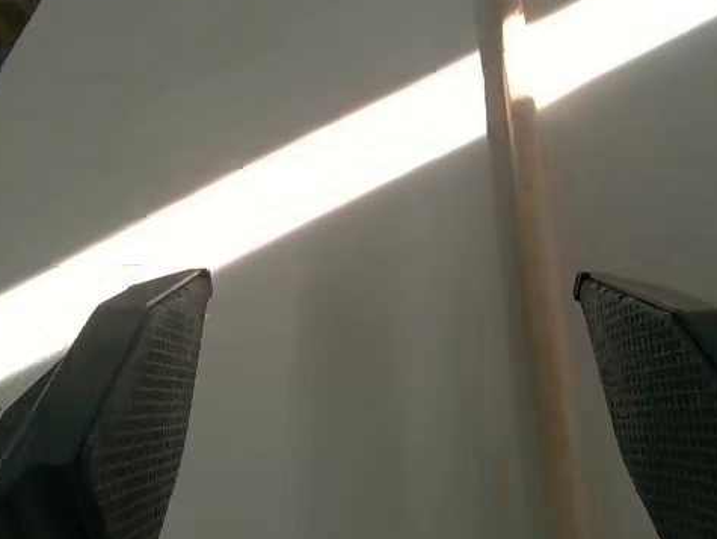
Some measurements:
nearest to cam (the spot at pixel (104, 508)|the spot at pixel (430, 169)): the spot at pixel (104, 508)
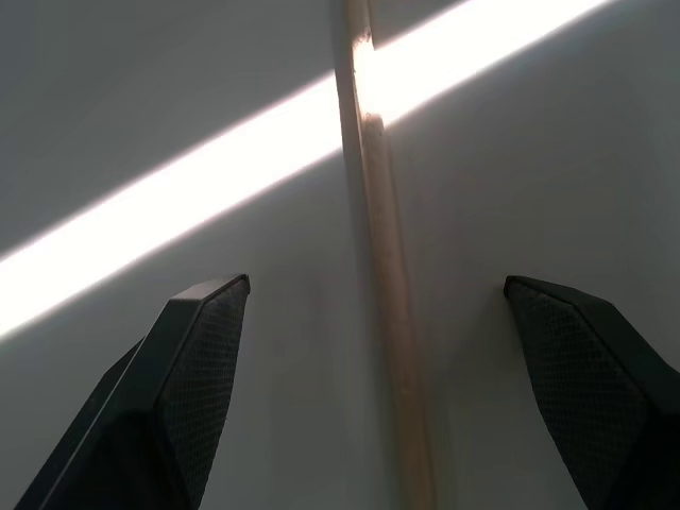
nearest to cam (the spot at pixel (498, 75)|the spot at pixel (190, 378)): the spot at pixel (190, 378)
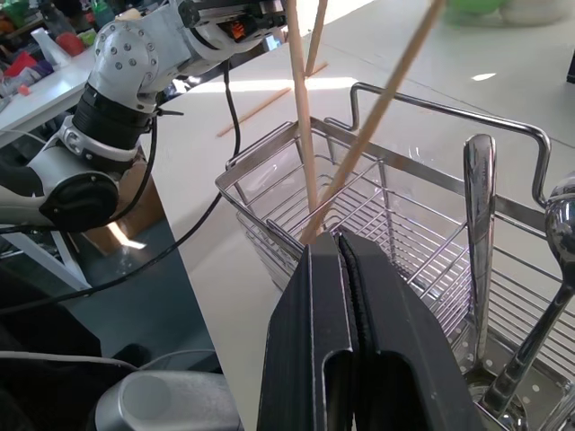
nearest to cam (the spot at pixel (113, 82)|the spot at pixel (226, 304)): the spot at pixel (113, 82)
